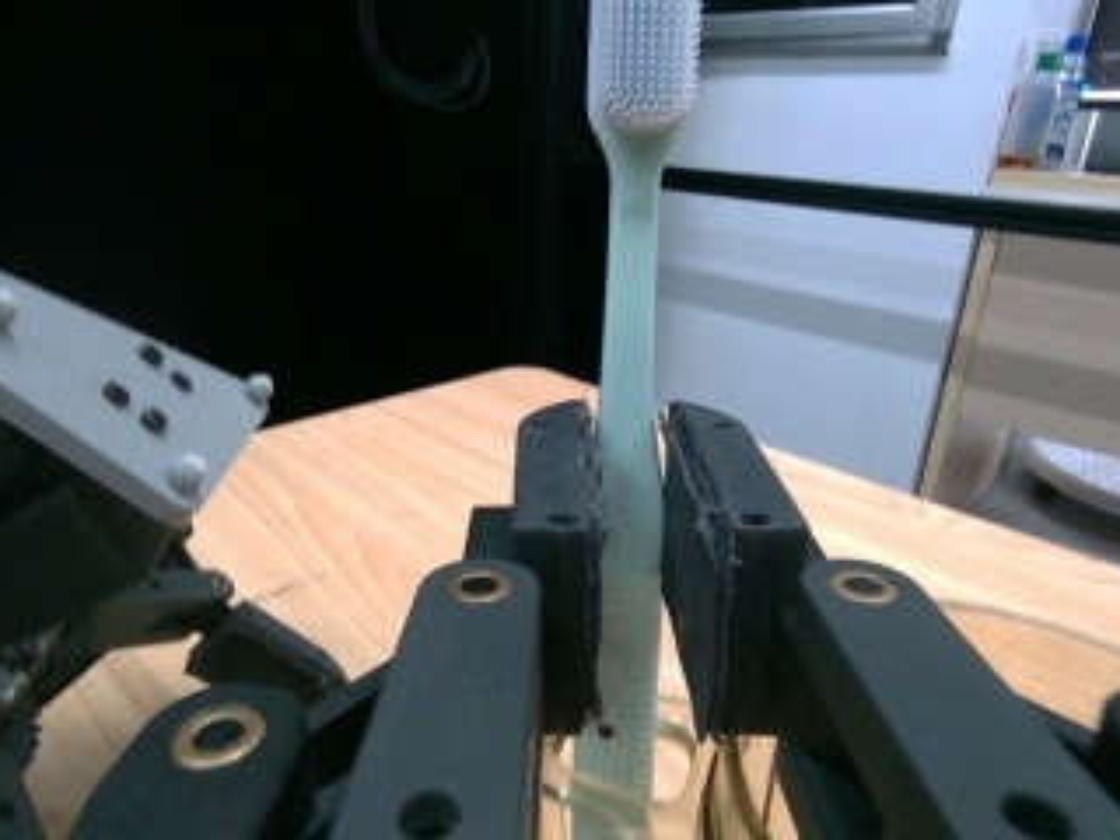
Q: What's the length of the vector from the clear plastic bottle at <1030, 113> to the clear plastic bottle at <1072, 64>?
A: Around 176 mm.
